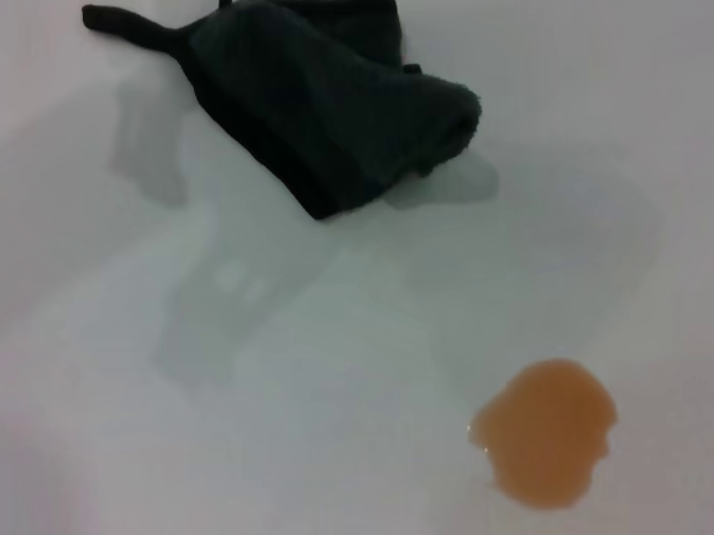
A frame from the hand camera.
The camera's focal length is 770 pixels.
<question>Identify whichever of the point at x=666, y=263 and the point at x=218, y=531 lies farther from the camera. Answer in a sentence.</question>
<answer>It would be the point at x=666, y=263.</answer>
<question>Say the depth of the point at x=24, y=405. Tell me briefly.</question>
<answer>About 254 mm from the camera.</answer>
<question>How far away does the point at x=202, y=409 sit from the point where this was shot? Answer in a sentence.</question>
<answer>It's roughly 250 mm from the lens.</answer>
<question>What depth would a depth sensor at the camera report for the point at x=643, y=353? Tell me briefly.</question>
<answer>256 mm, roughly.</answer>
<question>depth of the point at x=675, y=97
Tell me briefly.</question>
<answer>Close to 310 mm.</answer>
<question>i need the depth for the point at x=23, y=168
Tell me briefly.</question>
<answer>302 mm, roughly.</answer>
